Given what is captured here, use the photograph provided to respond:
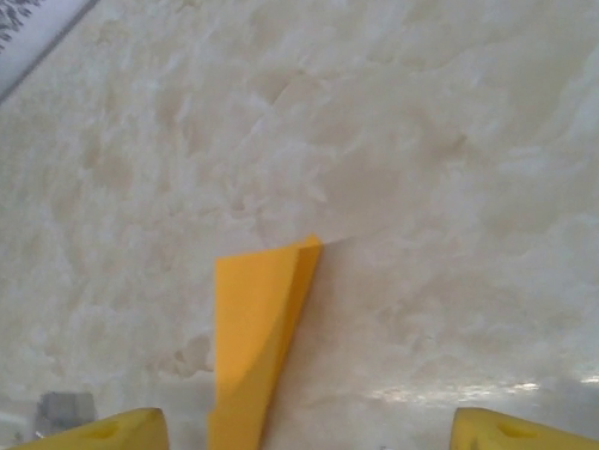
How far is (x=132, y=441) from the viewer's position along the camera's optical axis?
75 millimetres

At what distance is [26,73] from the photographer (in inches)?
27.23

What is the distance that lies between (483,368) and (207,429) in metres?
0.186

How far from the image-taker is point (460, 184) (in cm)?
22.8

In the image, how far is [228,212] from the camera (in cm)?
33.4

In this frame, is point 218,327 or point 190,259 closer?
point 218,327

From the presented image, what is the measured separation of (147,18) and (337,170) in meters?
0.313

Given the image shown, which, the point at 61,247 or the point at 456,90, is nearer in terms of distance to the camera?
the point at 456,90

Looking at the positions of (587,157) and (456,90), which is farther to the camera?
(456,90)

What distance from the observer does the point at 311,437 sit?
0.249 meters

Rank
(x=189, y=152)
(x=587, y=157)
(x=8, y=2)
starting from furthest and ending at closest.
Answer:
(x=8, y=2) > (x=189, y=152) > (x=587, y=157)

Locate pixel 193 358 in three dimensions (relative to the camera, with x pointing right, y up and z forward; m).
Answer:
(-0.075, -0.094, 0.326)

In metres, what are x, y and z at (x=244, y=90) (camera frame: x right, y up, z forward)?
(-0.040, 0.099, 0.353)

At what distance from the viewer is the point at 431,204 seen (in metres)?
0.236

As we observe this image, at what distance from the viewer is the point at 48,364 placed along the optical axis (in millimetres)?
464

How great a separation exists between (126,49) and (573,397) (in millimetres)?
494

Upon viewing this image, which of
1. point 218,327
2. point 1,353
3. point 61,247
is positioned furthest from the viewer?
point 1,353

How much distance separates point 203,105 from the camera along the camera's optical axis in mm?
383

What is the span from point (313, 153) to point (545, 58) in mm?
134

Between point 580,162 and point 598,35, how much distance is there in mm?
57

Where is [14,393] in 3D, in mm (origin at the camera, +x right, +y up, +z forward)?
(-309, -183, 500)

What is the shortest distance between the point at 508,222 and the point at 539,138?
40 mm

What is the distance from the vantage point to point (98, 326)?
16.41 inches
